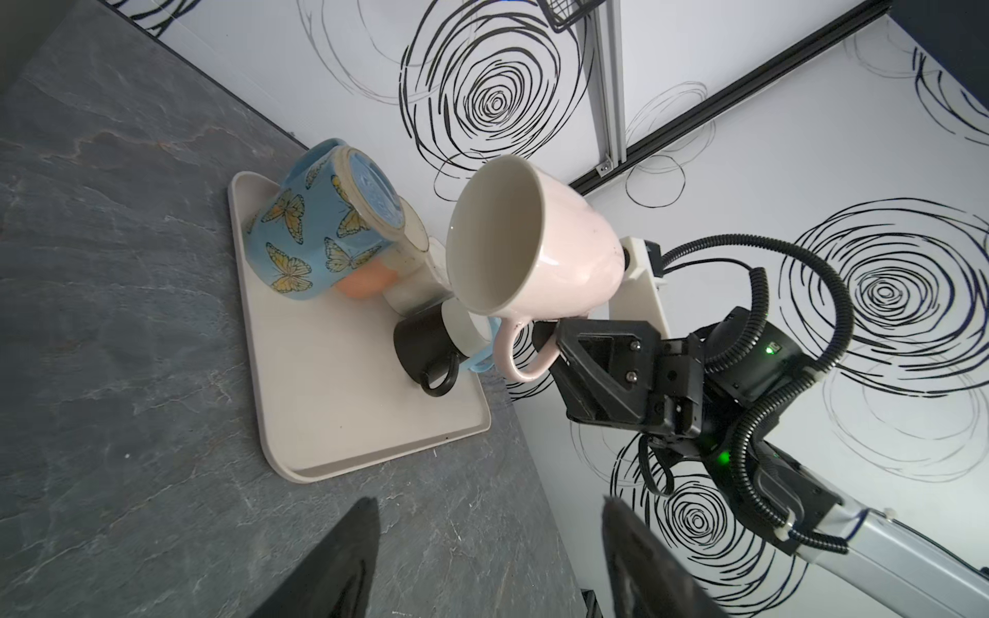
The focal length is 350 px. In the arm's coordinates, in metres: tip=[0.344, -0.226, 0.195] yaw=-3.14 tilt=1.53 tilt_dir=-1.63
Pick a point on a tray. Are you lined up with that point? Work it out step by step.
Tray: pixel (345, 415)
Spot straight below the gripper: below the image
Gap right in the image ≈ 0.055 m
Gap up in the image ≈ 0.174 m
Image right, in the arm's axes = (cos(yaw), sin(yaw)) = (cos(-3.14), sin(-3.14)) = (-1.000, -0.002)
Image up, in the arm's axes = (-sin(yaw), cos(yaw)) = (0.002, -1.000)
Move = gap right × image right + gap up × image up = 0.055 × (-1.000, -0.002) + 0.174 × (0.002, -1.000) = (-0.055, -0.174) m
New position = tip + move = (0.344, -0.226) + (-0.055, -0.174) = (0.289, -0.400) m
Distance to move = √((-0.055)² + (-0.174)²) = 0.182 m
Lined up (within 0.02 m)? 0.182 ≥ 0.02, so no
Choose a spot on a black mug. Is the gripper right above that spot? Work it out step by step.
Black mug: pixel (444, 336)
Spot straight below the gripper: below the image
Gap right in the image ≈ 0.092 m
Gap up in the image ≈ 0.290 m
Image right, in the arm's axes = (cos(yaw), sin(yaw)) = (cos(-3.14), sin(-3.14)) = (-1.000, -0.002)
Image up, in the arm's axes = (-sin(yaw), cos(yaw)) = (0.002, -1.000)
Move = gap right × image right + gap up × image up = 0.092 × (-1.000, -0.002) + 0.290 × (0.002, -1.000) = (-0.091, -0.290) m
New position = tip + move = (0.344, -0.226) + (-0.091, -0.290) = (0.253, -0.516) m
Distance to move = √((-0.091)² + (-0.290)²) = 0.304 m
Lined up (within 0.02 m)? 0.304 ≥ 0.02, so no
